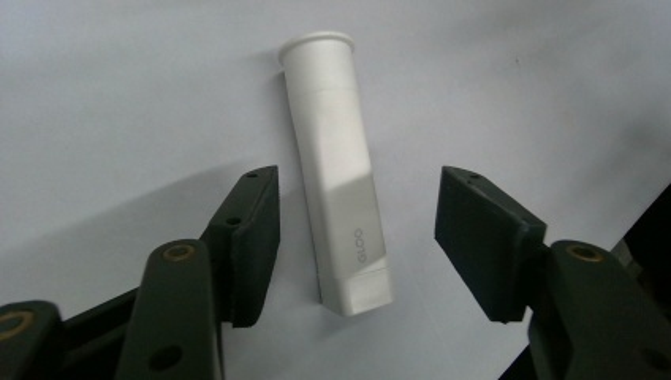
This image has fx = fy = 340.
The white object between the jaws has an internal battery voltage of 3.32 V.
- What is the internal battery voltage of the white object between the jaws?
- The internal battery voltage of the white object is 3.32 V.
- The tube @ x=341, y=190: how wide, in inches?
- 0.9 inches
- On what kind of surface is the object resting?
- A plain, pale grey or white surface
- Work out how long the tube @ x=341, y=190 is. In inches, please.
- 3.5 inches
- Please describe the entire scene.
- A slender white object with a rounded, flanged end and a squarer opposite end lies on a plain, pale surface. Two dark gripper jaws are positioned on either side of it, and soft shadows fall across the surface. Small grey lettering is visible near the squarer end of the object.
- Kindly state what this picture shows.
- The picture shows a slender white object with small grey lettering lying on a pale surface between the two open, dark jaws of a gripper.
